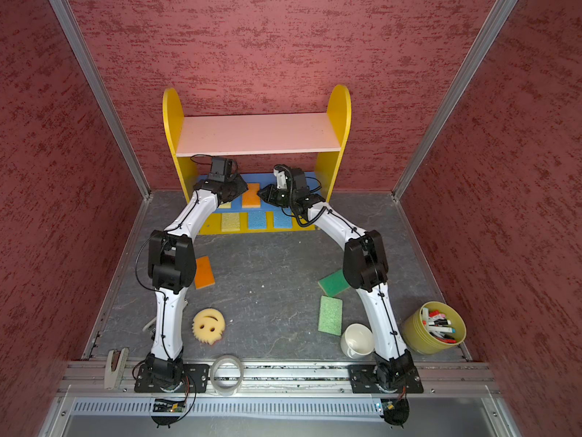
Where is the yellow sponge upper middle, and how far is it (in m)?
(230, 221), 1.102 m
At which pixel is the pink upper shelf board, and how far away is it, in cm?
(271, 133), 83.2 cm
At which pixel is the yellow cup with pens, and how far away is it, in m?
(435, 327), 0.767 m
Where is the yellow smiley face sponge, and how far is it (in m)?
(210, 321), 0.827 m
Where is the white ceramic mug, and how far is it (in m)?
(357, 339), 0.819 m
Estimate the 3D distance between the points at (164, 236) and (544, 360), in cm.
93.7
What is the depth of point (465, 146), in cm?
87.7
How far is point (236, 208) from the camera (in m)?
0.978
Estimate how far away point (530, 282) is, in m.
0.660
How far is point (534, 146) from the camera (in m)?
0.653
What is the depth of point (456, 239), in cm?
90.8
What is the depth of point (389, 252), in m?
1.043
